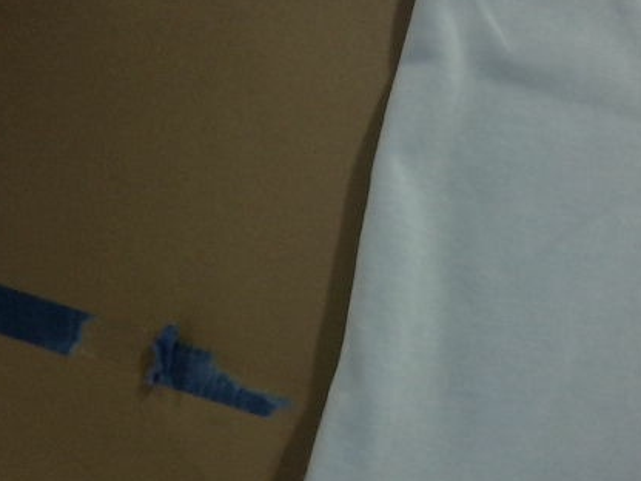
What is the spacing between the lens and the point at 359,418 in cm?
17.1

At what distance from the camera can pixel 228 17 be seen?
0.171 meters

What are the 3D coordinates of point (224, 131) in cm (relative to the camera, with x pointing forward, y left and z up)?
(16.9, 2.3, 2.6)

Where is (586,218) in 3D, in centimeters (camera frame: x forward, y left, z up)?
(18.3, -6.7, 0.6)

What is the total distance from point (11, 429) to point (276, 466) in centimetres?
5.9

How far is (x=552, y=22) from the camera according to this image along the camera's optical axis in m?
0.185

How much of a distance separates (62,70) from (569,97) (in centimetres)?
12.6

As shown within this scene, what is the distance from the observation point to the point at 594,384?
0.595ft

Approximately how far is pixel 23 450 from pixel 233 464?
0.151 feet

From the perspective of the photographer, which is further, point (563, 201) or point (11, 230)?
point (563, 201)

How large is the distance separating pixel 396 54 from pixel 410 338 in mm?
70

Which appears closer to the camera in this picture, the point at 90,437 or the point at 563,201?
the point at 90,437

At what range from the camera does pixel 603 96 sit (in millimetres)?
186

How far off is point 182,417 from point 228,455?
0.014 meters

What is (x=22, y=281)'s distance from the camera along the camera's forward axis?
0.160m

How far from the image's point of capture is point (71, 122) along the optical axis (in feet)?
0.537

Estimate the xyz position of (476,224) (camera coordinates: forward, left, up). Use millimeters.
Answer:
(178, -39, 4)

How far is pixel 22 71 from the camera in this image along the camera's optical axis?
0.162 meters

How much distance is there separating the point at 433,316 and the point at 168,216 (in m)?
0.068

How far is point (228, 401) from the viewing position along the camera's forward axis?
0.166 metres

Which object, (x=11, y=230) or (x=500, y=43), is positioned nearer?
(x=11, y=230)
